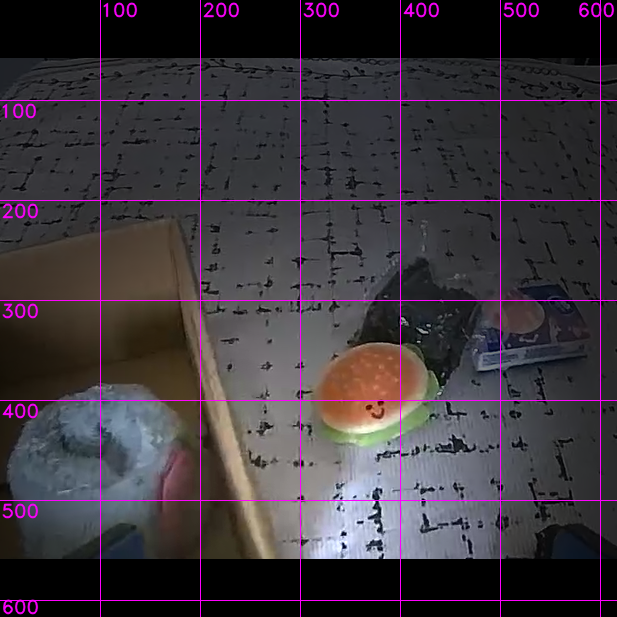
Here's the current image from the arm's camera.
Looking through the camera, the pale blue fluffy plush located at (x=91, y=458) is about 0.237 m away.
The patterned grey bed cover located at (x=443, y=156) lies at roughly 0.507 m from the camera.
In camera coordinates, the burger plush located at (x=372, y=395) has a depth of 0.297 m.
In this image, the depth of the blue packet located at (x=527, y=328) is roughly 0.334 m.
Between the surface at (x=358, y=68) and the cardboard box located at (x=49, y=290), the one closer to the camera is the cardboard box located at (x=49, y=290).
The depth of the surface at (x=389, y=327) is 0.334 m.
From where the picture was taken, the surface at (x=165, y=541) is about 0.230 m away.
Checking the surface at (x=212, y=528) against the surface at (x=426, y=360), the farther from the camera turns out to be the surface at (x=426, y=360).
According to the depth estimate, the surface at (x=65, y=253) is 0.292 m from the camera.
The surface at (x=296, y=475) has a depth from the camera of 0.302 m.
